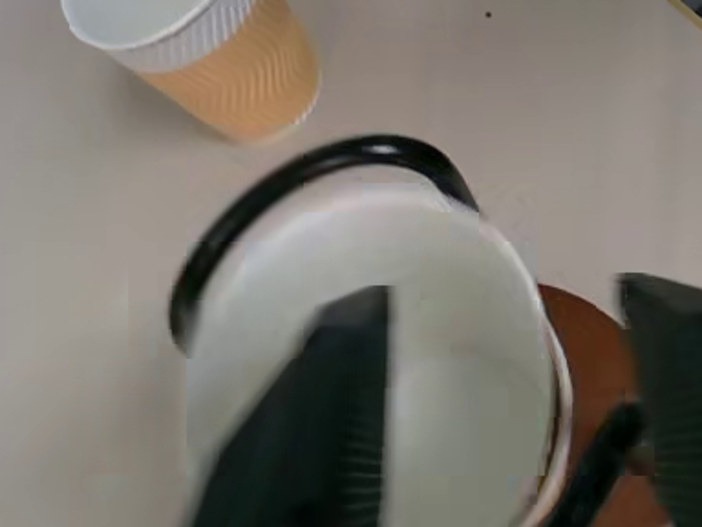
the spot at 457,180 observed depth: 5.8 inches.
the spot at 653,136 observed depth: 9.7 inches.
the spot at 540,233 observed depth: 9.8 inches.
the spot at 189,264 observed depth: 6.0 inches.
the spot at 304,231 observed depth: 6.0 inches.
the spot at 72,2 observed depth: 9.7 inches.
